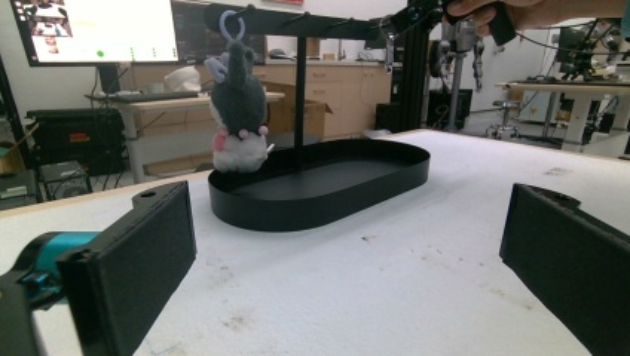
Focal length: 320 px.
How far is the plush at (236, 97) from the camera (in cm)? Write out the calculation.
True size ~ 12.6 cm
Edge pixels: (232, 40), (243, 170)
Size in pixels = sqrt((243 - 232)**2 + (170 - 40)**2) = 130 px
Depth = focal length * true size / size in pixels = 320 * 12.6 / 130 = 31.0 cm
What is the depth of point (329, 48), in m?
3.210
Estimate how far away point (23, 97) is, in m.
2.387
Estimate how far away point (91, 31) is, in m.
1.358
